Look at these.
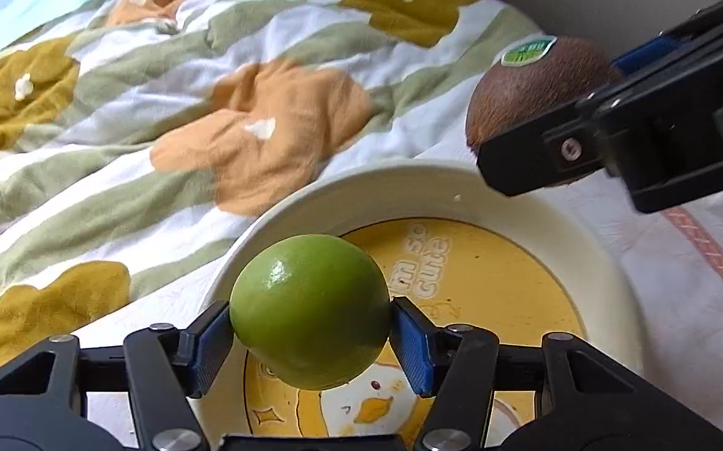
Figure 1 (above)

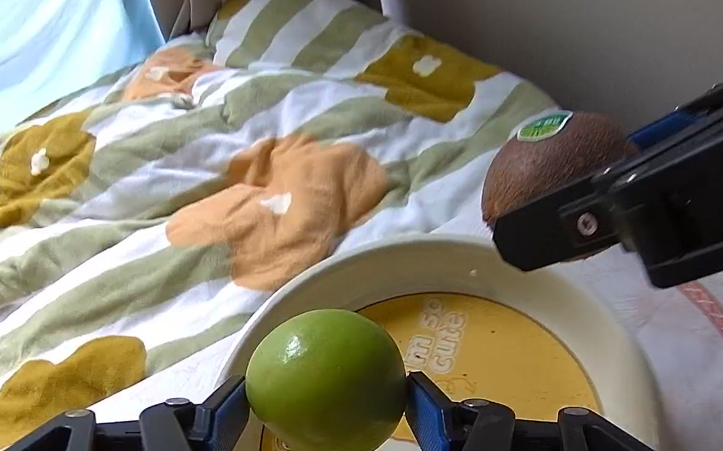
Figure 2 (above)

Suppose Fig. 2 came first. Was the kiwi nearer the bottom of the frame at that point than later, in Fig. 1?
yes
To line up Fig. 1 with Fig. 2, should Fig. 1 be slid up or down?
down
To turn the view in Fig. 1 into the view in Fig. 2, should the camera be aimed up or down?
up
